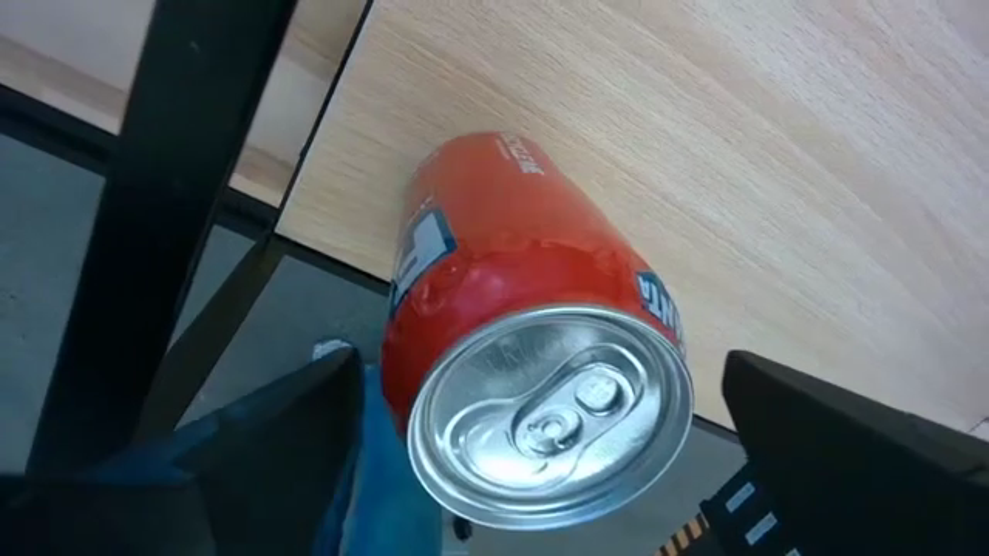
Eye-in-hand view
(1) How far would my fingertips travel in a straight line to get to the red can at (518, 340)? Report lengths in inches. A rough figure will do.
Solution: 1 inch.
